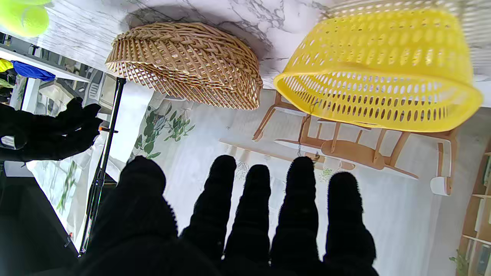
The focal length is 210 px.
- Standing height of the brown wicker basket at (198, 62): 7.3 cm
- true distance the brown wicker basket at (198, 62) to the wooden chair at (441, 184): 70.4 cm
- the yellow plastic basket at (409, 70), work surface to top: 7.1 cm
